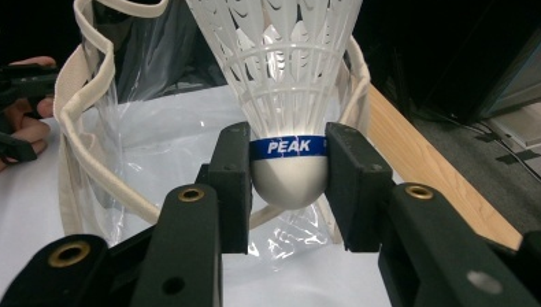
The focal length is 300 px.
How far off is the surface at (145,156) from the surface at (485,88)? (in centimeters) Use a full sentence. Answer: distance from the surface at (485,88) to the surface at (145,156) is roughly 143.8 centimeters
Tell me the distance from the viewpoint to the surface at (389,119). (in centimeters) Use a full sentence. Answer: In camera coordinates, the surface at (389,119) has a depth of 49.3 centimeters.
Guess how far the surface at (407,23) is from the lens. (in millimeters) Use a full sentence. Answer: The estimated depth of the surface at (407,23) from the camera is 1278 millimeters.
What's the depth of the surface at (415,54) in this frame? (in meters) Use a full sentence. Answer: In camera coordinates, the surface at (415,54) has a depth of 1.304 meters.
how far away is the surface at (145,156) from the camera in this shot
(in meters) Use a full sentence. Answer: The surface at (145,156) sits 0.395 meters from the camera.
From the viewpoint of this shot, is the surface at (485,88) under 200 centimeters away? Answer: Yes.
